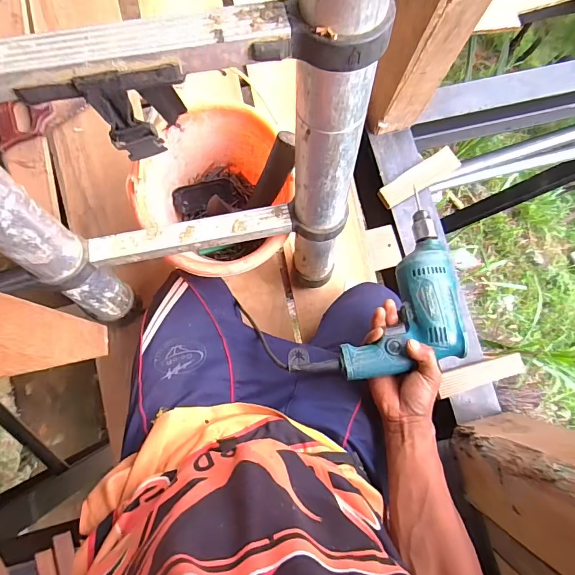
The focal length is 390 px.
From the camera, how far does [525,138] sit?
1.396m

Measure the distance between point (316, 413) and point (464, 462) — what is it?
0.384 metres

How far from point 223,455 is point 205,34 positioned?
398 mm

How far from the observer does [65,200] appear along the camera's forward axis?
838mm

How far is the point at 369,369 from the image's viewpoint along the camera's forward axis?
51.7cm

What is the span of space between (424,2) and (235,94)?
44.4 cm

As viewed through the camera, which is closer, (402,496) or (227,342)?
(402,496)

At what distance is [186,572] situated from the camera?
259 millimetres

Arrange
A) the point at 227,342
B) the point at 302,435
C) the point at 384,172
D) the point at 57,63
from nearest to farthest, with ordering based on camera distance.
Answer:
the point at 57,63 → the point at 302,435 → the point at 227,342 → the point at 384,172

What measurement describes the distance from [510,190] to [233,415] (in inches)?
81.64

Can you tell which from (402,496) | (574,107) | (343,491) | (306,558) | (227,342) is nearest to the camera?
(306,558)

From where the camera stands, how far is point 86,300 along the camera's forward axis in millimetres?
641

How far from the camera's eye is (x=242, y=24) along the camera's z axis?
0.314 metres

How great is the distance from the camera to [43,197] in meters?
0.826

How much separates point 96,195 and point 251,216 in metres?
0.435

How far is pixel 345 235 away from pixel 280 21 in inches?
21.56

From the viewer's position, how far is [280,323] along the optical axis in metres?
0.809

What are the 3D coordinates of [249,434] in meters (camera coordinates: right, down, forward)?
(-0.049, 0.191, 0.512)

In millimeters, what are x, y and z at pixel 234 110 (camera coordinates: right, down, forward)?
(-93, -307, 685)

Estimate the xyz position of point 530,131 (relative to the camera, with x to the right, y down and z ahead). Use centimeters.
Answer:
(85.5, -54.8, 138.7)

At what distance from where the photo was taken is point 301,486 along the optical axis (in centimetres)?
38.0

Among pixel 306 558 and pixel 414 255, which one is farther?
pixel 414 255

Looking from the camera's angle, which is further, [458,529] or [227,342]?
[227,342]
